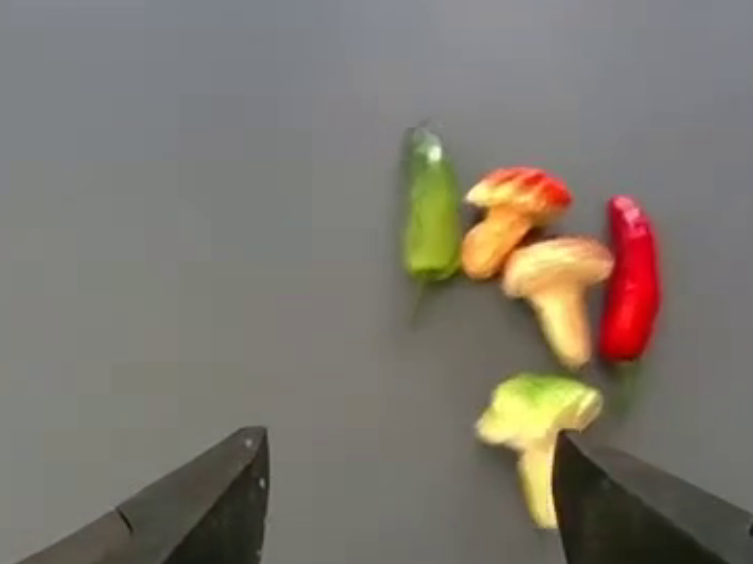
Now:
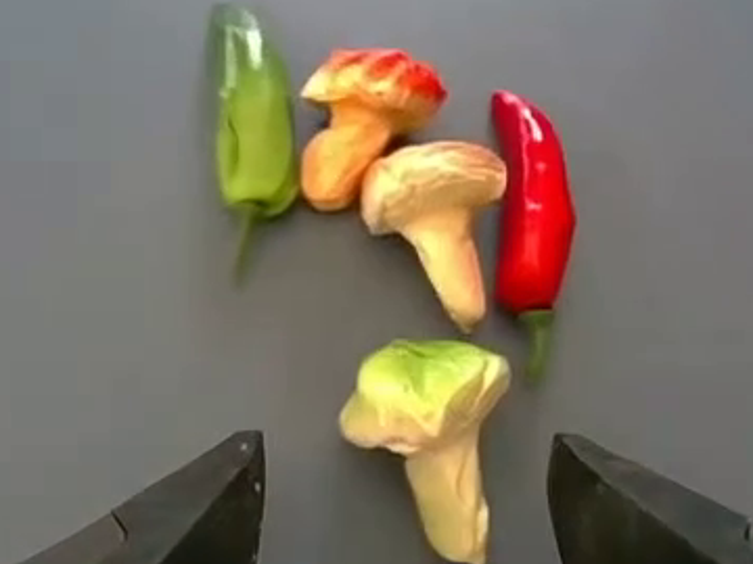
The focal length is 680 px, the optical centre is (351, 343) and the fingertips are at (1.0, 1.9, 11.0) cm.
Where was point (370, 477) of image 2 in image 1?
[493, 466]
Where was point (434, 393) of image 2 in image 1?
[545, 411]
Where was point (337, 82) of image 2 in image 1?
[494, 193]
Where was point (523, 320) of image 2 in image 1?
[617, 367]
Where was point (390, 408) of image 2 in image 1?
[512, 419]
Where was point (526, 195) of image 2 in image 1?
[626, 278]
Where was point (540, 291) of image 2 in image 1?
[630, 347]
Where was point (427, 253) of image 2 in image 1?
[546, 315]
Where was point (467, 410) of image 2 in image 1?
[568, 424]
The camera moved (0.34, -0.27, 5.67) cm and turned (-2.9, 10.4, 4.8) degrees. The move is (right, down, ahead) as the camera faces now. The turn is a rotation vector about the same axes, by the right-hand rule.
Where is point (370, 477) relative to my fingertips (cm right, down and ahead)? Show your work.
Match in image 1: (493, 466)
Lens distortion: small
With the camera's turn undone = (493, 466) rotated by (2.9, -10.4, -4.8) degrees = (375, 422)
Parallax in y = 422 - 477 = -55 px
Pixels from centre = 422 - 343 = 79 px
Depth = (focal length * move down - pixels from centre * move ahead) / parallax = (680 * (-0.27) - 79 * 5.67) / (-55) = (-183.6 - 447.93) / (-55) = -631.53 / (-55) = 11.5 cm
Right of the camera = (x - centre x) * depth / focal length = (370 - 351) * 11.5 / 680 = 0.3 cm
Down from the camera = (y - centre y) * depth / focal length = (477 - 343) * 11.5 / 680 = 2.3 cm
Offset = (right, down, depth) - fingertips = (0.3, 2.3, 11.5) - (1.0, 1.9, 11.0) = (-0.7, 0.4, 0.5) cm
Between the fingers? yes
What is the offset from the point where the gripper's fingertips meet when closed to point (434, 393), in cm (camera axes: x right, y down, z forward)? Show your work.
Match in image 1: (545, 411)
Lens distortion: small
With the camera's turn undone = (545, 411) rotated by (2.9, -10.4, -4.8) degrees = (420, 364)
Parallax in y = 364 - 393 = -29 px
Pixels from centre = 364 - 343 = 21 px
Depth = (focal length * move down - pixels from centre * move ahead) / parallax = (680 * (-0.27) - 21 * 5.67) / (-29) = (-183.6 - 119.07) / (-29) = -302.67 / (-29) = 10.4 cm
Right of the camera = (x - centre x) * depth / focal length = (434 - 351) * 10.4 / 680 = 1.3 cm
Down from the camera = (y - centre y) * depth / focal length = (393 - 343) * 10.4 / 680 = 0.8 cm
Offset = (right, down, depth) - fingertips = (1.3, 0.8, 10.4) - (1.0, 1.9, 11.0) = (0.3, -1.1, -0.6) cm
Between the fingers? maybe
